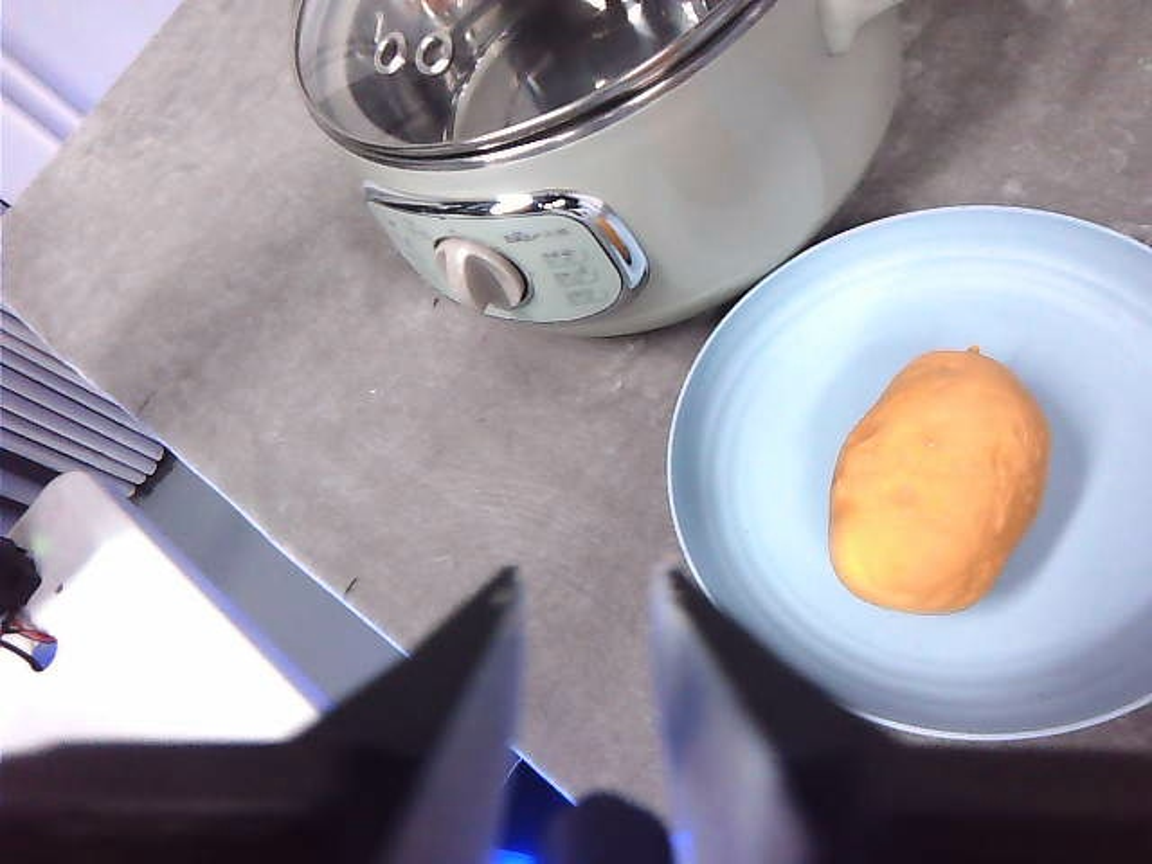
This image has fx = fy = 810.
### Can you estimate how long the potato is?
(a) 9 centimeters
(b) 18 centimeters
a

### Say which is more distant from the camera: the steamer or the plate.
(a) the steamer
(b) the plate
b

